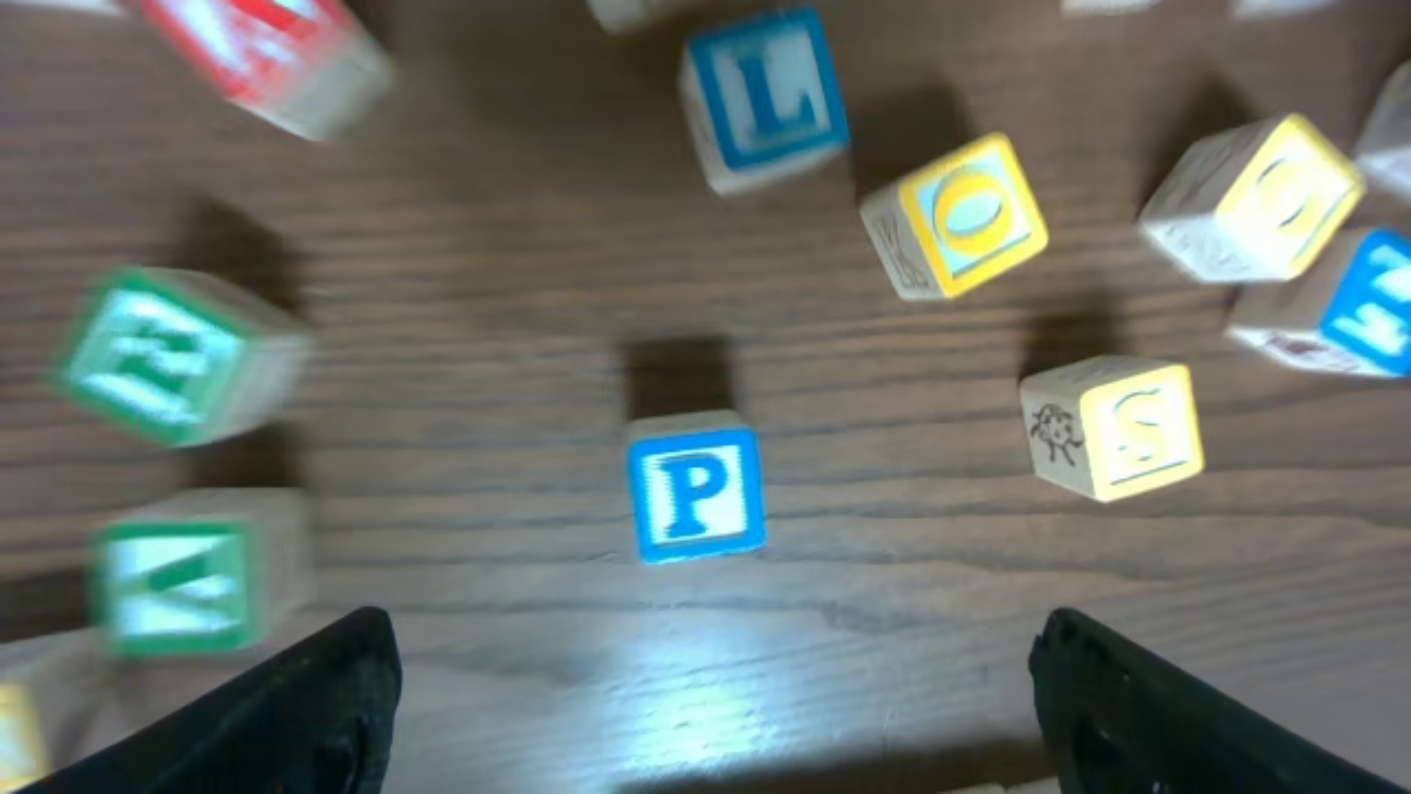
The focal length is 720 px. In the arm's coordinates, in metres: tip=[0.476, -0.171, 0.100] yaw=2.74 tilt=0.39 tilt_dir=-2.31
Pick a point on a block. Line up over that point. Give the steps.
Block: pixel (953, 221)
Going straight down, the gripper lands at: (662, 511)
Offset right in the picture ≈ 0.068 m
Offset up in the picture ≈ 0.069 m
Picture right, in the arm's axes = (cos(yaw), sin(yaw)) = (cos(2.74), sin(2.74)) = (-0.920, 0.391)
Picture up, in the arm's axes = (-sin(yaw), cos(yaw)) = (-0.391, -0.920)
Move = offset right × picture right + offset up × picture up = 0.068 × (-0.920, 0.391) + 0.069 × (-0.391, -0.920) = (-0.090, -0.037) m
Target = tip + move = (0.476, -0.171) + (-0.090, -0.037) = (0.386, -0.208) m
Length of the move = √((-0.090)² + (-0.037)²) = 0.097 m
Lined up before the move (within 0.02 m)? 0.097 ≥ 0.02, so no
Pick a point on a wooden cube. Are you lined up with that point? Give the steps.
Wooden cube: pixel (1262, 190)
Going straight down, the gripper lands at: (662, 511)
Offset right in the picture ≈ 0.149 m
Offset up in the picture ≈ 0.079 m
Picture right, in the arm's axes = (cos(yaw), sin(yaw)) = (cos(2.74), sin(2.74)) = (-0.920, 0.391)
Picture up, in the arm's axes = (-sin(yaw), cos(yaw)) = (-0.391, -0.920)
Move = offset right × picture right + offset up × picture up = 0.149 × (-0.920, 0.391) + 0.079 × (-0.391, -0.920) = (-0.168, -0.014) m
Target = tip + move = (0.476, -0.171) + (-0.168, -0.014) = (0.308, -0.185) m
Length of the move = √((-0.168)² + (-0.014)²) = 0.169 m
Lined up (within 0.02 m)? 0.169 ≥ 0.02, so no
